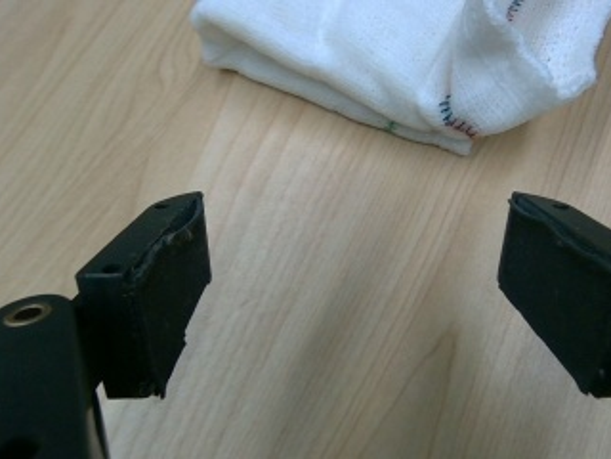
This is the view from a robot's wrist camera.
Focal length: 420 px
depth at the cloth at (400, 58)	0.138 metres.
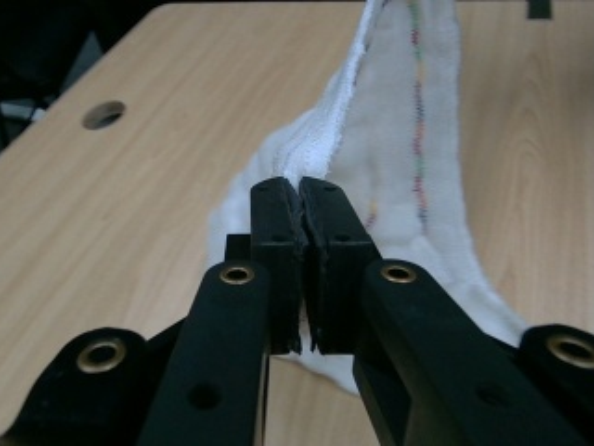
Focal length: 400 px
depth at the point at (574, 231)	0.264 metres.
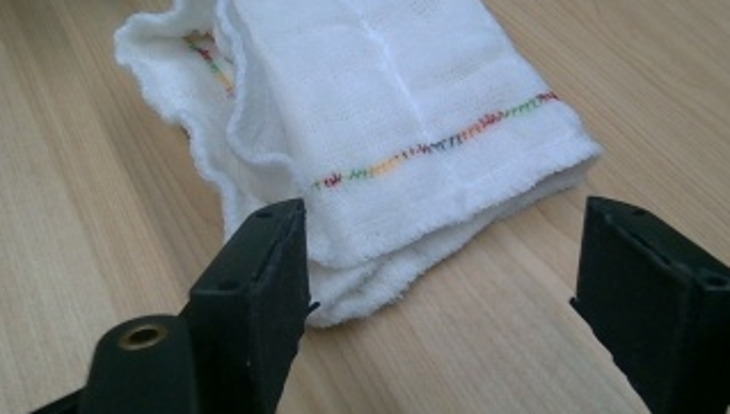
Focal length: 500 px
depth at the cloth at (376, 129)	0.179 metres.
